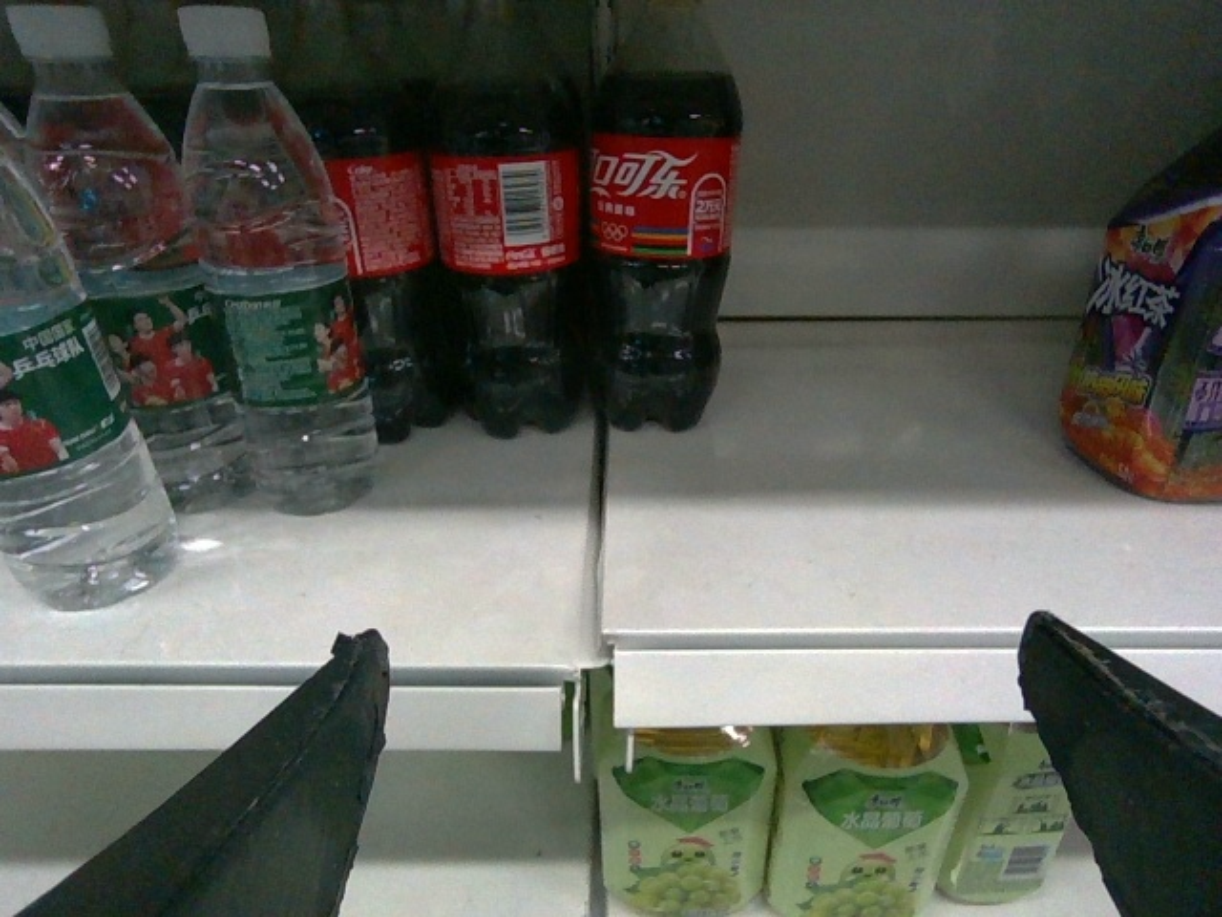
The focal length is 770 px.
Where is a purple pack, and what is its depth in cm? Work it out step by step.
Location: (1146, 342)
Endpoints: (1140, 191), (1140, 495)
Size in pixels = 495 - 191 = 304 px
Real size ≈ 14.7 cm
Distance from the camera = focal length × real size / size in pixels = 770 × 14.7 / 304 = 37.2 cm
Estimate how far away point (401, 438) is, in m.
0.446
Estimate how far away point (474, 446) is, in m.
0.441
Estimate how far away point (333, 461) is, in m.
0.375
